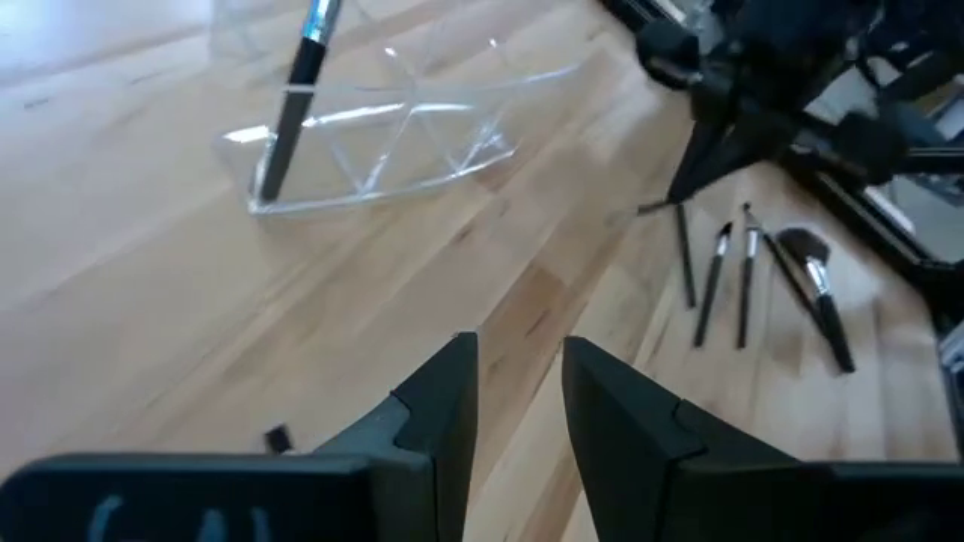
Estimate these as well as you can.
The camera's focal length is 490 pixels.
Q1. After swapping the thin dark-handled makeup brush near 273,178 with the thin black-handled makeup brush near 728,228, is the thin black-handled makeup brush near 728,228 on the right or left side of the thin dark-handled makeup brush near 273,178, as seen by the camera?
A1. Left

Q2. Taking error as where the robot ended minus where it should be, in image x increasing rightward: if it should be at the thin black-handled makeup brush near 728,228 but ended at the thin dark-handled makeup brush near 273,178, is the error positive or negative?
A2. Negative

